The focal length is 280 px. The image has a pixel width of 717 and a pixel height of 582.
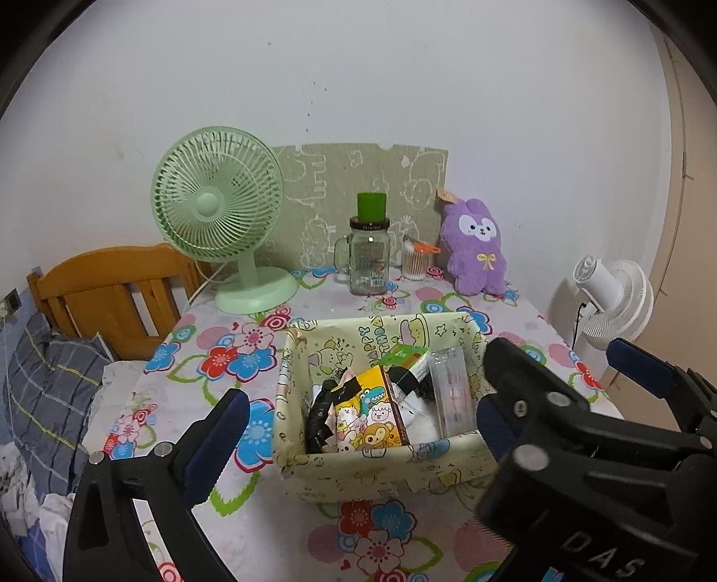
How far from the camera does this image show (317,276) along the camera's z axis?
1.938 feet

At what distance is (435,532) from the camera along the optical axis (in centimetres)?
17.7

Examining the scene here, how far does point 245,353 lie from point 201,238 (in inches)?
7.24

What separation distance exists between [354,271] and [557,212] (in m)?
0.603

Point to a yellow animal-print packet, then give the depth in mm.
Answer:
[368,414], 197 mm

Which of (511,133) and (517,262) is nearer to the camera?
(511,133)

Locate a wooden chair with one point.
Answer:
[112,296]

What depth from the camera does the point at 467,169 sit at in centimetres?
53.1

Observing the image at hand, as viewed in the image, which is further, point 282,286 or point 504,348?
point 282,286

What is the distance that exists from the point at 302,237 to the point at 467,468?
54.5cm

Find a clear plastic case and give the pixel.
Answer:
(451, 392)

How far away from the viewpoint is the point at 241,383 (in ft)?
1.066

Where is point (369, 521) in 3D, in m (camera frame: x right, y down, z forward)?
(0.007, 0.181, 0.189)

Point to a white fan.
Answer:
(612,300)

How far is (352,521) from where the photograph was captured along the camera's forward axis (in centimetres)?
18.9

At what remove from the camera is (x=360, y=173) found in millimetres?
528

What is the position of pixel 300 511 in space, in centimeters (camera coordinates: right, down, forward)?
(-5.4, 17.7, 19.6)

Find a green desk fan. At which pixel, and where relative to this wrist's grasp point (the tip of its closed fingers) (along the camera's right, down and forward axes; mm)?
(220, 215), offset (-195, -170, 199)

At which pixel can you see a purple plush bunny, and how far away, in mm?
(476,246), 504 mm

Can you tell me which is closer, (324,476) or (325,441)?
(324,476)

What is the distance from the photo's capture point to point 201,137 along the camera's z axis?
0.895ft

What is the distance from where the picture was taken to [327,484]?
164 millimetres

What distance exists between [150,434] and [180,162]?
362 mm
